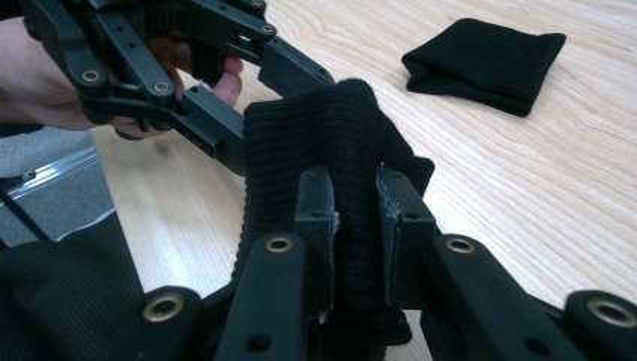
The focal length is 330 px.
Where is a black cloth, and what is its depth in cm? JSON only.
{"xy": [483, 63], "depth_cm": 24.9}
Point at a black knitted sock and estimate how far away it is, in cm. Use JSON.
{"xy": [299, 137], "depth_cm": 10.4}
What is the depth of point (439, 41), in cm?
26.9
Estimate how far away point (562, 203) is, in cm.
19.7
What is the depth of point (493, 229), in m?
0.191
